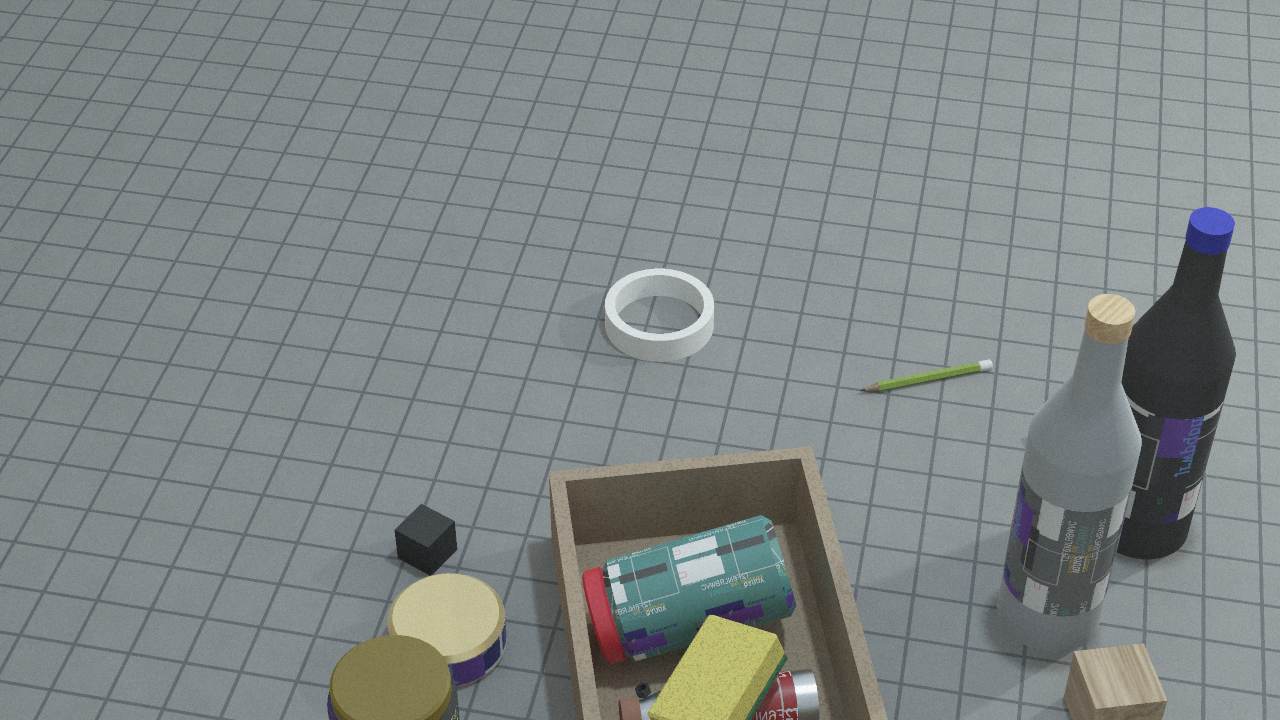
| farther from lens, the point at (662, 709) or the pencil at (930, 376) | pencil at (930, 376) |
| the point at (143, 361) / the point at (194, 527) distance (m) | 0.20 |
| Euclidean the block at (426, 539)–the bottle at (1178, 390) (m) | 0.56 |
